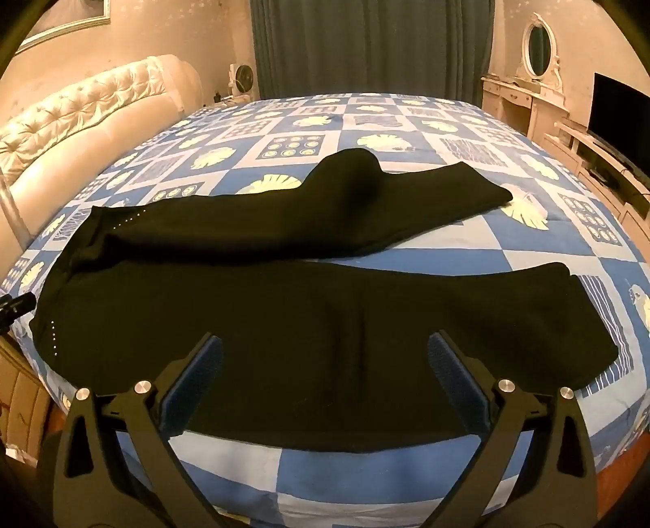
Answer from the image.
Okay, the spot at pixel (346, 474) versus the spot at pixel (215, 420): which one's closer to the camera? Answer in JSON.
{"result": "spot at pixel (346, 474)"}
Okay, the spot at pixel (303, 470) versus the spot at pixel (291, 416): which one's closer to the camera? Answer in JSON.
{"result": "spot at pixel (303, 470)"}
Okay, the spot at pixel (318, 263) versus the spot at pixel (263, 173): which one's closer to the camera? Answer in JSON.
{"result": "spot at pixel (318, 263)"}
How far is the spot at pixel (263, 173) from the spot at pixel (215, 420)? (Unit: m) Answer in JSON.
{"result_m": 0.394}
